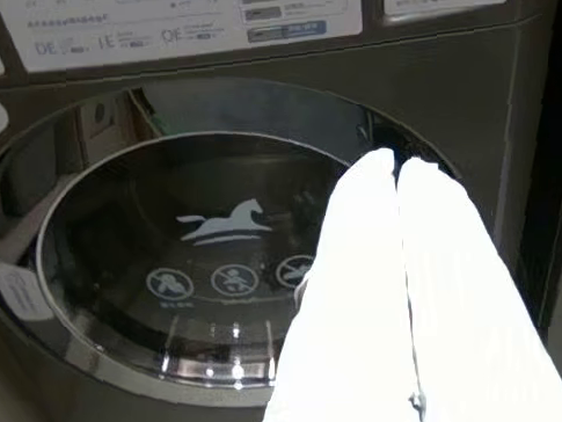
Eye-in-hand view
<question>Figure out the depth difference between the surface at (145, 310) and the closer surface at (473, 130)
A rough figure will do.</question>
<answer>0.20 m</answer>
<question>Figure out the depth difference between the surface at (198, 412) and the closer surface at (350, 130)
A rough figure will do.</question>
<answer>0.36 m</answer>
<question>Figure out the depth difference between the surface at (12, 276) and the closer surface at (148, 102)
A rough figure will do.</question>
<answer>0.17 m</answer>
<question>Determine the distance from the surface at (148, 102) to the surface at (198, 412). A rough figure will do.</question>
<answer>0.54 m</answer>
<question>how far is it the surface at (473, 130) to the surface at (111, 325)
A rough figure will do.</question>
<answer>0.49 m</answer>
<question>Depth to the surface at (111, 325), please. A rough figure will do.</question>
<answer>0.94 m</answer>
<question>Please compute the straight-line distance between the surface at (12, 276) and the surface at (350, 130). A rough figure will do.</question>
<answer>0.41 m</answer>
